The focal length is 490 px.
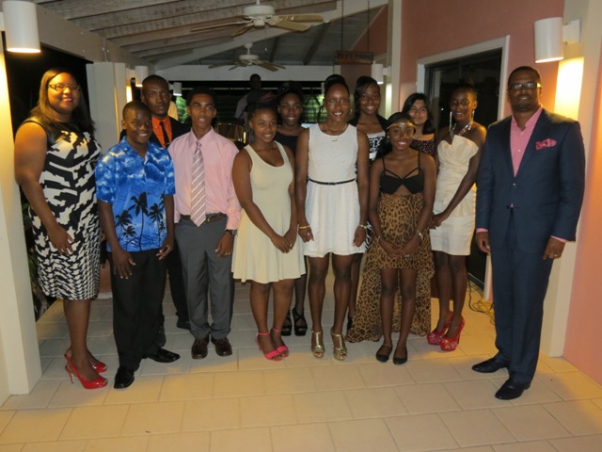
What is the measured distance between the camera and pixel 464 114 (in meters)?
3.10

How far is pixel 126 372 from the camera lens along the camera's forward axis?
2.86 metres

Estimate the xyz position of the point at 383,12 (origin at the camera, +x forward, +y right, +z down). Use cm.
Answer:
(796, 133, -344)

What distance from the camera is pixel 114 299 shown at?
9.15 ft

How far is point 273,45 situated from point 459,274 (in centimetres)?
830

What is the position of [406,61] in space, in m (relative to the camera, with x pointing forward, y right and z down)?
(6.02, 1.29, -2.01)

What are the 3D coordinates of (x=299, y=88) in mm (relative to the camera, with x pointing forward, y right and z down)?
(3555, -10, -988)

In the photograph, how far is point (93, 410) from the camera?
259 centimetres

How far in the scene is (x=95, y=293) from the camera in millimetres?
2764

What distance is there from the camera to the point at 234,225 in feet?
9.62

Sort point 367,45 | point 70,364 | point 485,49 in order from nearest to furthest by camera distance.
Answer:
point 70,364 < point 485,49 < point 367,45

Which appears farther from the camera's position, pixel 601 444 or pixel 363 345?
pixel 363 345

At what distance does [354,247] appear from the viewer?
2.98 meters

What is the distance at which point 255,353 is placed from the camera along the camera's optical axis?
3.24 meters

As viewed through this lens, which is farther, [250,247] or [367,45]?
[367,45]

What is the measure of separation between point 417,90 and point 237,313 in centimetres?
337

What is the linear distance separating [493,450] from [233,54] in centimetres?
1013

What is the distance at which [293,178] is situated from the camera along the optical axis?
9.55ft

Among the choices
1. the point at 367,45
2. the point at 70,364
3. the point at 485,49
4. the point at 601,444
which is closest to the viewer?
the point at 601,444

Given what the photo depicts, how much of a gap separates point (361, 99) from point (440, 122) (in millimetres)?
2390

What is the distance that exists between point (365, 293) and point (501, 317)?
0.85 meters

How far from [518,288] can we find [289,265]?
4.24 feet

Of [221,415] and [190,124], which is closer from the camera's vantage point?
[221,415]
